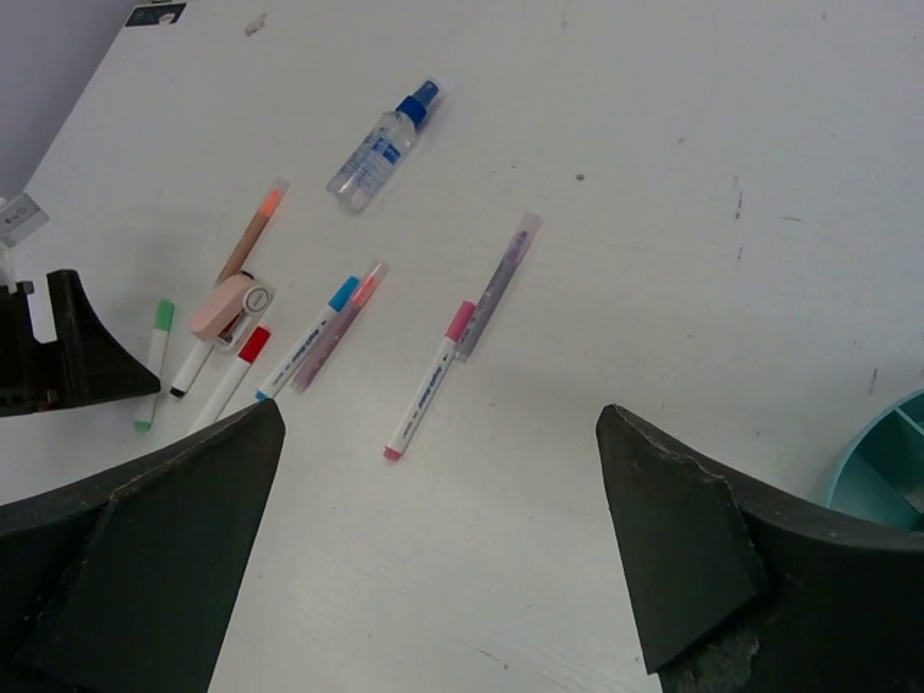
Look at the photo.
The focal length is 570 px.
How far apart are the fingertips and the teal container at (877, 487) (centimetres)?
23.8 centimetres.

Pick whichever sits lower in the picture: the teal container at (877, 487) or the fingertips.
The teal container at (877, 487).

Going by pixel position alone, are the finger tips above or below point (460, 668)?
Above.

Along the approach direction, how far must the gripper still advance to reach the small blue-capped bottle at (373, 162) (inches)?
13.4 inches.

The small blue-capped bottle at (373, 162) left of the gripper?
Yes.

